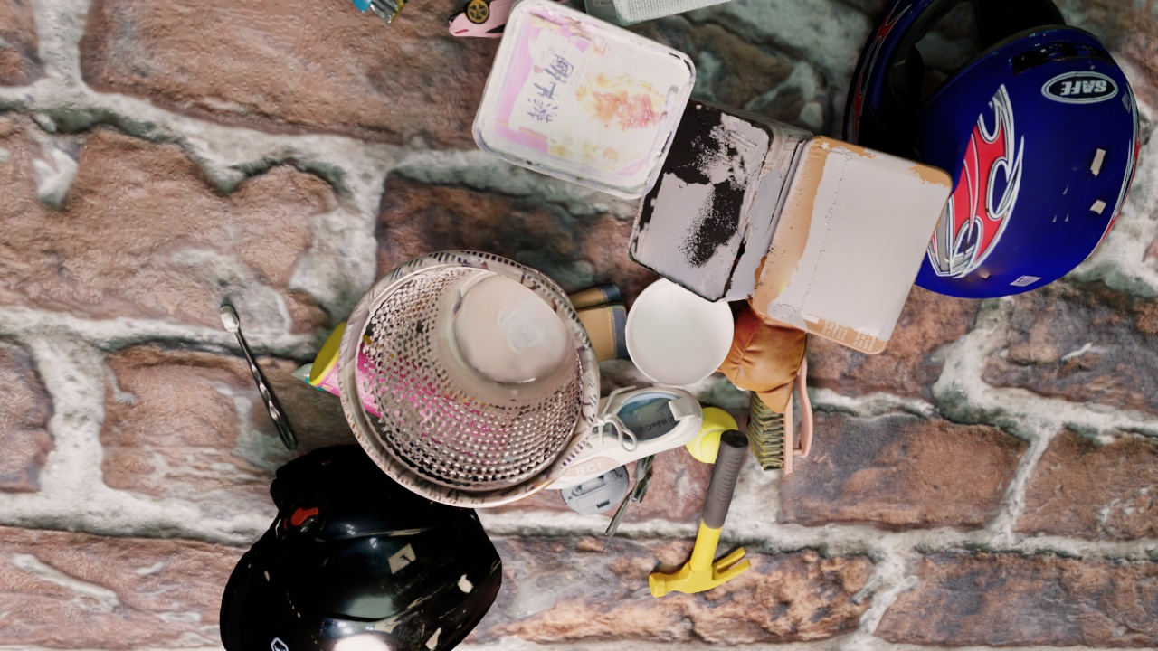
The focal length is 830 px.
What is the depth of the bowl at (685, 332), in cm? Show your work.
Edges: (625, 332), (733, 332)
Actual span across the line of sight ≈ 11.8 cm
Span in pixels = 733 − 625 = 108 px
Distance from the camera = focal length × actual span / span in pixels = 830 × 11.8 / 108 = 90.7 cm
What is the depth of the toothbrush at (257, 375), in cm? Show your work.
Edges: (222, 302), (294, 450)
Actual span across the line of sight ≈ 17.1 cm
Span in pixels = √((294 − 222)² + (450 − 302)²) = 165 px
Distance from the camera = focal length × actual span / span in pixels = 830 × 17.1 / 165 = 86.0 cm
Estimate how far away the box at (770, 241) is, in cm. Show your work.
Edges: (657, 178), (921, 266)
Actual span across the line of sight ≈ 26.2 cm
Span in pixels = √((921 − 657)² + (266 − 178)²) = 278 px
Distance from the camera = focal length × actual span / span in pixels = 830 × 26.2 / 278 = 78.2 cm
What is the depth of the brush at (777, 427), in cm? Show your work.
Edges: (803, 358), (803, 457)
Actual span across the line of sight ≈ 12.0 cm
Span in pixels = 457 − 358 = 99 px
Distance from the camera = focal length × actual span / span in pixels = 830 × 12.0 / 99 = 100.6 cm
